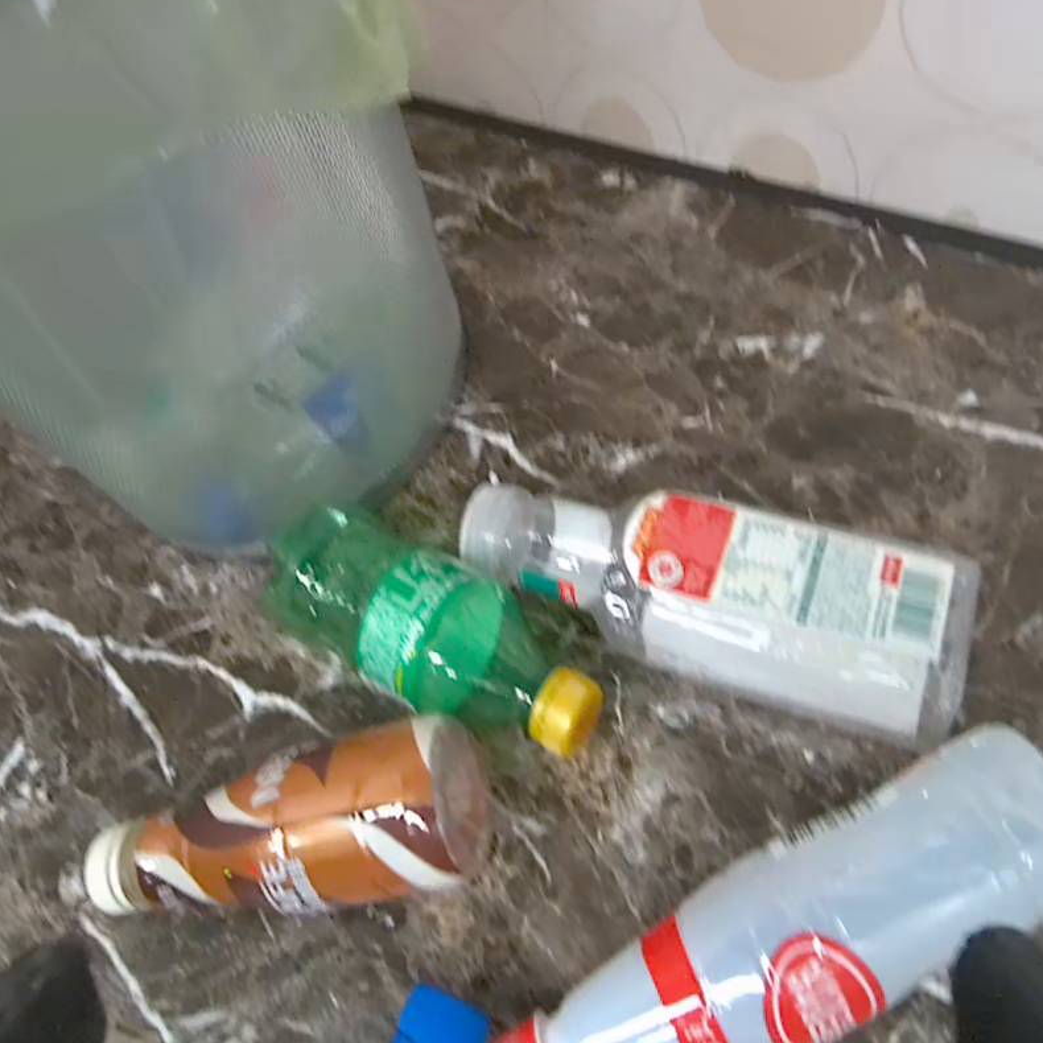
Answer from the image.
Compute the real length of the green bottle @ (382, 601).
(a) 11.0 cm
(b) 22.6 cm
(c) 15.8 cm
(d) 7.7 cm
(c) 15.8 cm
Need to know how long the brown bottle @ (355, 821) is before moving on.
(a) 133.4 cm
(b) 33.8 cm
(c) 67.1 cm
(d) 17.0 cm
(d) 17.0 cm
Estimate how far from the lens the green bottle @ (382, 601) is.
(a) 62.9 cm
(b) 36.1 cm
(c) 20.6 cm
(b) 36.1 cm
